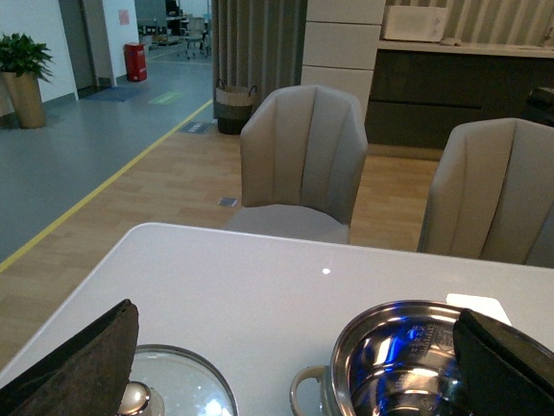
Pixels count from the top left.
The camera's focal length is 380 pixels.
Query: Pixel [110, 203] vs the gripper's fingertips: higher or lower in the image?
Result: In the image, pixel [110, 203] appears higher than the gripper's fingertips.
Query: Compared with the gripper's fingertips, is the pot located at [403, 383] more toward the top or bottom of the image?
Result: The pot located at [403, 383] is closer to the bottom edge than the gripper's fingertips.
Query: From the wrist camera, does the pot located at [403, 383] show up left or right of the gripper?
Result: Compared with the jaws, the pot located at [403, 383] is off to the right.
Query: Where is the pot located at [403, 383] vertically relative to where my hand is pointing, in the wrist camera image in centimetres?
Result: In the tool frame, the up-or-down offset from the tool line to the pot located at [403, 383] is 29.0 cm down.
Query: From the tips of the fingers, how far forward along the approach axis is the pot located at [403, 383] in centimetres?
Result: Depth-wise, along the approach, the pot located at [403, 383] lies in front of the fingers by 21.2 cm.
